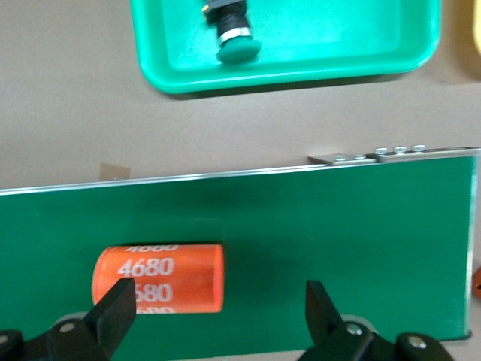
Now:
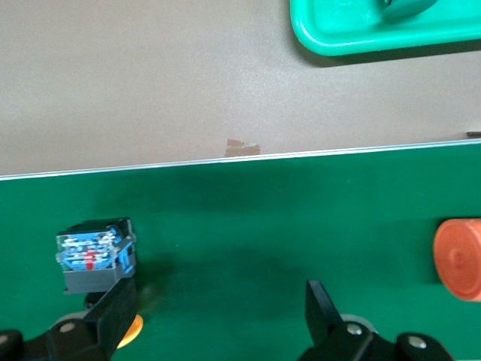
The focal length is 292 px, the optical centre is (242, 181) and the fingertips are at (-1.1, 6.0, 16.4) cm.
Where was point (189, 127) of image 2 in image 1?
[66, 152]
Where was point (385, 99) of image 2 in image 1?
[235, 128]
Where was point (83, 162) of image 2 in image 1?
out of view
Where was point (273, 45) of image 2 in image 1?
[133, 79]
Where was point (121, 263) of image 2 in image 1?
out of view
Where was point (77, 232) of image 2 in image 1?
out of view
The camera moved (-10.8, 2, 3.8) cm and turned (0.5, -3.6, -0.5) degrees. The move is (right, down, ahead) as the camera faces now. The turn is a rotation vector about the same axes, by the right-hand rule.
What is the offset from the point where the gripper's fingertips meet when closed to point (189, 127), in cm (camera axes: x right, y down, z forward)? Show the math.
Match in image 1: (66, 152)
Lens distortion: small
With the camera's turn undone = (66, 152) rotated by (-0.5, 3.6, 0.5) degrees = (90, 154)
Disparity in x = 90 - 189 = -99 px
Pixels from centre = 90 - 242 = -152 px
Depth = (focal length * move right - pixels from centre * move ahead) / disparity = (292 * (-10.8) - (-152) * 3.8) / (-99) = (-3153.6 - (-577.6)) / (-99) = -2576 / (-99) = 26.0 cm
Right of the camera = (x - centre x) * depth / focal length = (189 - 242) * 26.0 / 292 = -4.7 cm
Down from the camera = (y - centre y) * depth / focal length = (127 - 181) * 26.0 / 292 = -4.8 cm
From the fingertips = (right, down, depth) - fingertips = (-4.7, -4.8, 26.0) - (-1.1, 6.0, 16.4) = (-3.6, -10.8, 9.6) cm
Between the fingers? no
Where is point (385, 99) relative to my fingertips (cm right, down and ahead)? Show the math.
Match in image 1: (235, 128)
Lens distortion: small
With the camera's turn undone = (235, 128) rotated by (-0.5, 3.6, 0.5) degrees = (254, 131)
Disparity in x = 254 - 385 = -131 px
Pixels from centre = 254 - 242 = 12 px
Depth = (focal length * move right - pixels from centre * move ahead) / disparity = (292 * (-10.8) - 12 * 3.8) / (-131) = (-3153.6 - 45.6) / (-131) = -3199.2 / (-131) = 24.4 cm
Right of the camera: about 12.1 cm
Down from the camera: about -6.9 cm
From the fingertips = (right, down, depth) - fingertips = (12.1, -6.9, 24.4) - (-1.1, 6.0, 16.4) = (13.2, -12.9, 8.0) cm
Between the fingers? no
